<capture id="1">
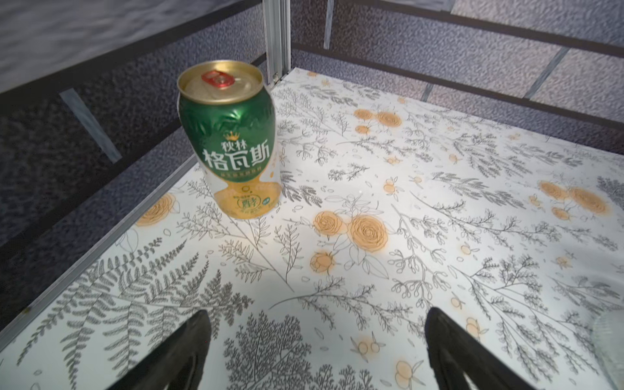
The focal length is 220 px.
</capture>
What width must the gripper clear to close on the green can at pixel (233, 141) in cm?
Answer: 5.9cm.
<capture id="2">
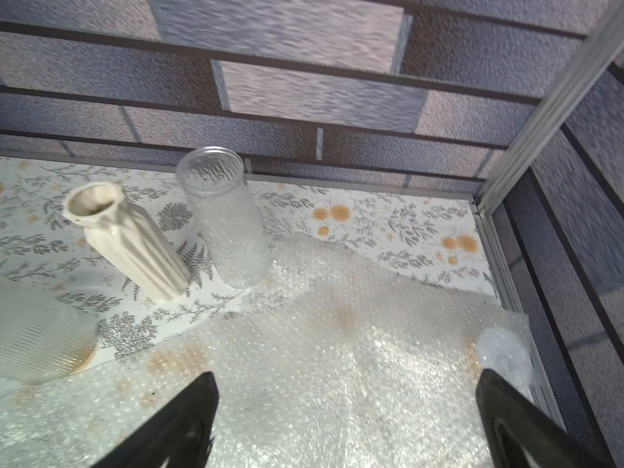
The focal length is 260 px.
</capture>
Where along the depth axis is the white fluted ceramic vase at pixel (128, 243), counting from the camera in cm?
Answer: 28.9cm.
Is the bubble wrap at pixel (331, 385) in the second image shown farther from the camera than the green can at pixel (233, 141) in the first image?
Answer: Yes.
